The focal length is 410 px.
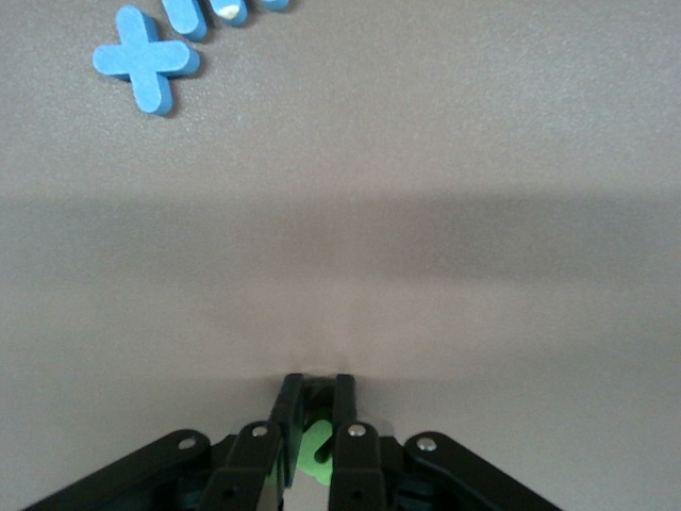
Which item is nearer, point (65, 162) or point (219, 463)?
point (219, 463)

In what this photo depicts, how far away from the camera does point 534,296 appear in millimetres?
147

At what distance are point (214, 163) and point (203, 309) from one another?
0.053 meters

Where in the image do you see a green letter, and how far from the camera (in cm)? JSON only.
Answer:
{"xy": [313, 446], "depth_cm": 14.8}

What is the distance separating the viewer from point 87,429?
0.164m

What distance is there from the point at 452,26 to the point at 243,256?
3.97 inches

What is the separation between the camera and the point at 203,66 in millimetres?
131

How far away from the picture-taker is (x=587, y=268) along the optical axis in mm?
144

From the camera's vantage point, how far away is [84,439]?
0.542ft

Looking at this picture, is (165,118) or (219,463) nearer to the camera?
(219,463)

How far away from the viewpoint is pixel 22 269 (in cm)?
14.9

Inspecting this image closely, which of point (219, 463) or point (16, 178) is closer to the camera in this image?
point (219, 463)

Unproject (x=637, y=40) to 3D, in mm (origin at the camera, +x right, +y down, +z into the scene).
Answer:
(91, -68, 127)

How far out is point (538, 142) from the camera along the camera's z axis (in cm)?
13.4

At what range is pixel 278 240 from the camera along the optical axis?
144 mm

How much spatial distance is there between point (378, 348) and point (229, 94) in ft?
0.334

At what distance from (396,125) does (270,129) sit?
41 mm

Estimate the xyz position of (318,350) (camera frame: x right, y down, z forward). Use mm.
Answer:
(-9, 34, 153)
